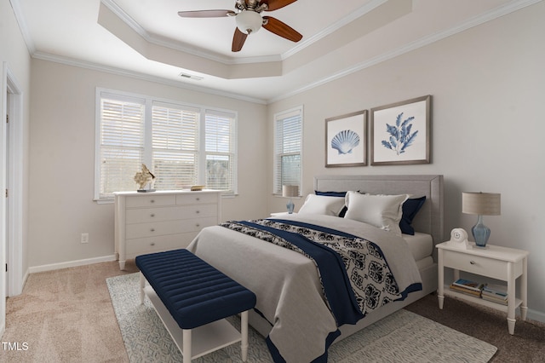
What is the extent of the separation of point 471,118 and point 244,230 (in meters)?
2.57

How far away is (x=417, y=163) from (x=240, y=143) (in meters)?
3.20

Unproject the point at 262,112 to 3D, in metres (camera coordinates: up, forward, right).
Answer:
(1.42, 5.68, -0.20)

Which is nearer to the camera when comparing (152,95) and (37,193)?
(37,193)

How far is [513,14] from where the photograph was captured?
2549 mm

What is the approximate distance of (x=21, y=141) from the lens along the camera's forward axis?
2.95 meters

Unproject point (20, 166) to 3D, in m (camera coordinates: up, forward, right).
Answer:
(0.16, 2.96, -2.68)

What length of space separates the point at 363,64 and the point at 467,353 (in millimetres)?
3396

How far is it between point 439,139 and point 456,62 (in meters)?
0.81

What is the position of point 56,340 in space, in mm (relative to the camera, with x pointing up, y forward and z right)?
(-1191, 2088, -1619)

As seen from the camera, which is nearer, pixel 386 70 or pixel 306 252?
pixel 306 252

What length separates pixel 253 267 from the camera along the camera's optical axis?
6.91 ft

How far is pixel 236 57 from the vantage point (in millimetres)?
4305

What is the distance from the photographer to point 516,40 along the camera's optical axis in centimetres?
254

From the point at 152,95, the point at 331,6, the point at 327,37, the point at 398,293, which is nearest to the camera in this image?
the point at 398,293

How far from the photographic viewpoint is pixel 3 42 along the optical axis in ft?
7.51

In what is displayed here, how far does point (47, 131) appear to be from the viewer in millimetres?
3584

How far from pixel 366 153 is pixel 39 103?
170 inches

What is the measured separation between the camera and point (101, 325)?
7.55 feet

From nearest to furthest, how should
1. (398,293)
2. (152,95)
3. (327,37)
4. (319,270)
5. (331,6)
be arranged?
(319,270) < (398,293) < (331,6) < (327,37) < (152,95)

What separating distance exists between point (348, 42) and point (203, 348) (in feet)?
11.0

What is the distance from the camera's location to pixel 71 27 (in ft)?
9.68

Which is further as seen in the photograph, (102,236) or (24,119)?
(102,236)
